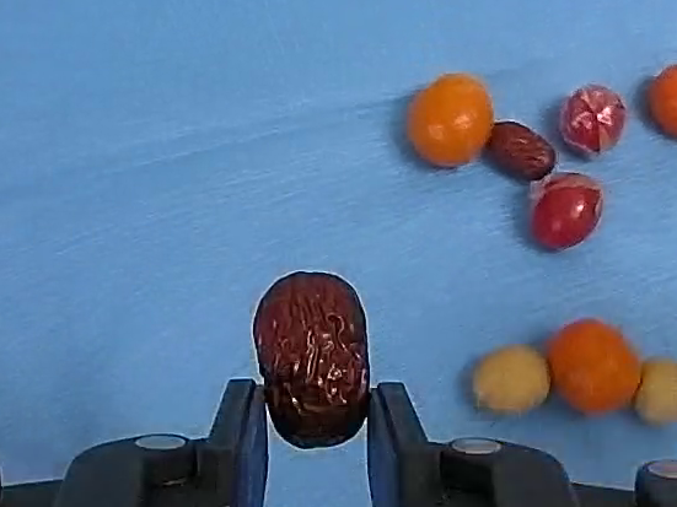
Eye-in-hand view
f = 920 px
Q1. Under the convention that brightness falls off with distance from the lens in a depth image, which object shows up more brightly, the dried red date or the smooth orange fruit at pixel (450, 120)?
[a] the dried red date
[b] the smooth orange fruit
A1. a

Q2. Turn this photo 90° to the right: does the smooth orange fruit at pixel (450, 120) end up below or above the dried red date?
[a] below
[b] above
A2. a

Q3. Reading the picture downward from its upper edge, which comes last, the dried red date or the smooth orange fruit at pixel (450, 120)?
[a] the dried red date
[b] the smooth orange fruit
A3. a

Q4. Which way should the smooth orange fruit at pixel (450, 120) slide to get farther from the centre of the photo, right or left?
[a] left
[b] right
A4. b

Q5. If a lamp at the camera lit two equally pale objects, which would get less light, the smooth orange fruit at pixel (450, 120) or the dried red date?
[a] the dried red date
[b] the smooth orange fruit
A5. b

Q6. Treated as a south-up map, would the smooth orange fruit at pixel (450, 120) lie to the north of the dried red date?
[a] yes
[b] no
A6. b

